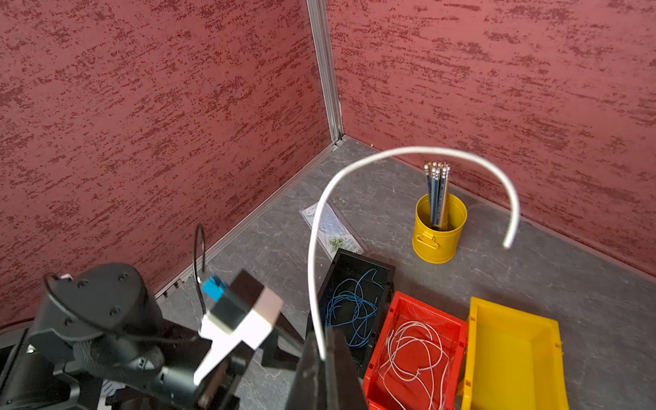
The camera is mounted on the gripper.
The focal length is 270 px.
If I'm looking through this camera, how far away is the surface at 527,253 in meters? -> 0.577 m.
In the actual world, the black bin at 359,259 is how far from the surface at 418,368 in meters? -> 0.198 m.
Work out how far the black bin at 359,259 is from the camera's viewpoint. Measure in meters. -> 0.546 m.
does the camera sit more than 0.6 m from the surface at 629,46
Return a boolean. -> False
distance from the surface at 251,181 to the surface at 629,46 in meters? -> 0.766 m.
